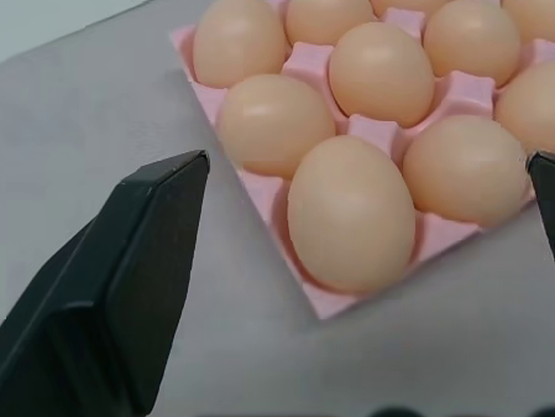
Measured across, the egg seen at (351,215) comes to 3.7 centimeters.
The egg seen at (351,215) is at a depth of 13.6 centimeters.
